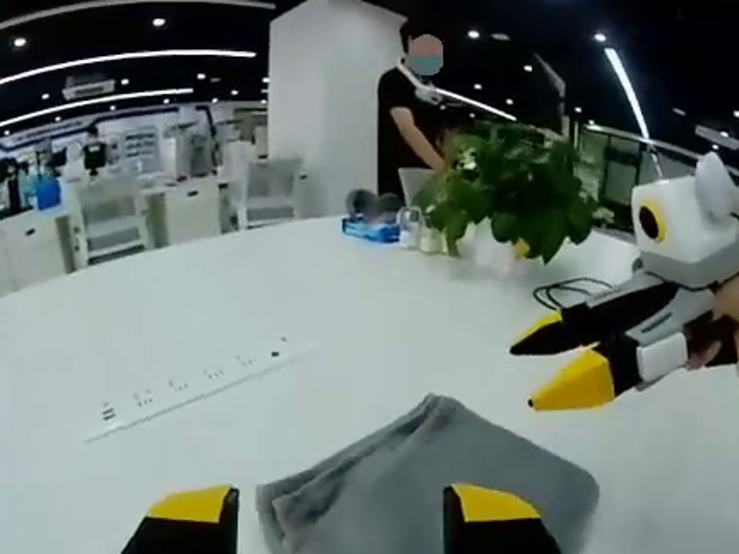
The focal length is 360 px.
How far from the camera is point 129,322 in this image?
1.482 feet

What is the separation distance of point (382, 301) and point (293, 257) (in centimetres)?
27.5

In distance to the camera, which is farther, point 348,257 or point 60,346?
point 348,257

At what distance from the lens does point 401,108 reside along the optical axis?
4.922 ft

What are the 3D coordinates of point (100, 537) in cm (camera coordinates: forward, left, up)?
(15.2, 19.4, -17.8)

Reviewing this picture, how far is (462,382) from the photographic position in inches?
14.78

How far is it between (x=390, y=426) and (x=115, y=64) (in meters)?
6.395

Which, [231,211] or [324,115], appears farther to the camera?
[324,115]

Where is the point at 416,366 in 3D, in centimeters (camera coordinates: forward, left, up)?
(40.0, -5.4, -10.1)

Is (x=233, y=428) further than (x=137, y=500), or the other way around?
(x=233, y=428)

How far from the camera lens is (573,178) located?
2.028 ft

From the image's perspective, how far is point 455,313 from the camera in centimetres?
54.0

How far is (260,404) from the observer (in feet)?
1.055

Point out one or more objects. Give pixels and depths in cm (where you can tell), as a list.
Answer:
- white tabletop [26, 457]
- potted plant [514, 192]: 63.4 cm
- folded grey towel [419, 500]: 20.3 cm

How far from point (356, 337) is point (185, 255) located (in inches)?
20.49

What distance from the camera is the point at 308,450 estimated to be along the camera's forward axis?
0.889 ft

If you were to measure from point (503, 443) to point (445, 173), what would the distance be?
61.9 cm

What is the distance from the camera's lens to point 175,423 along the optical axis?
282 millimetres
